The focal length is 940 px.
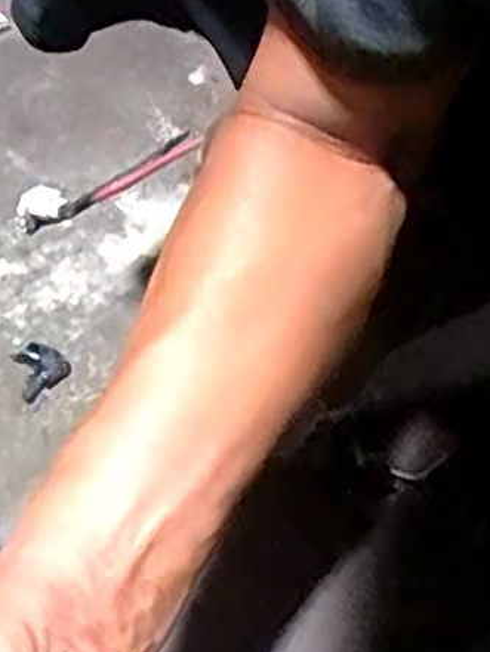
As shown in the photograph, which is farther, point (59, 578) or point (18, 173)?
point (18, 173)

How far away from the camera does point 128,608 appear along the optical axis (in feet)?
0.931

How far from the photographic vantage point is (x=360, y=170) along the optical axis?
13.78 inches

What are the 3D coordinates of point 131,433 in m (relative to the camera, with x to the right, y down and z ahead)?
(-0.037, 0.035, 0.303)

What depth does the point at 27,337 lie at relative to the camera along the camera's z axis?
2.097 feet

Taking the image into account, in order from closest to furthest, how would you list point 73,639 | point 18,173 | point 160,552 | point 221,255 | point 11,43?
point 73,639 < point 160,552 < point 221,255 < point 18,173 < point 11,43

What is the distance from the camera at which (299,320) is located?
1.084 feet

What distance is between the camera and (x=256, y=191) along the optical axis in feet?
1.097

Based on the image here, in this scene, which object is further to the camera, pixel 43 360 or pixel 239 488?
pixel 43 360

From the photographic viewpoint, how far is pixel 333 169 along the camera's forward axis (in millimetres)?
344

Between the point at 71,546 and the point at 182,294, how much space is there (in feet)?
0.315

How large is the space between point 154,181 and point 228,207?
387 millimetres

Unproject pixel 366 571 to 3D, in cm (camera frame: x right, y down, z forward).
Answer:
(7.2, 14.5, 54.8)

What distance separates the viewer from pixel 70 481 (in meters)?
0.295

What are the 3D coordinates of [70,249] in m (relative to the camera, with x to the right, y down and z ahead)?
(-0.127, -0.056, 0.688)

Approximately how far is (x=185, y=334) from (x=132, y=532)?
0.069m

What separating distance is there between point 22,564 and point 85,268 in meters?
0.417

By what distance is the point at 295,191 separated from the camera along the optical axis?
33.6 centimetres

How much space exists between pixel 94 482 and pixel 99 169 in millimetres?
485

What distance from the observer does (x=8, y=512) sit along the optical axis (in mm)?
577

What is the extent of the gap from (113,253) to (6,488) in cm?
18.9

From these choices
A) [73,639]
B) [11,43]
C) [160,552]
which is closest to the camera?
[73,639]

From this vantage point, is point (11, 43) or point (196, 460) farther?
point (11, 43)
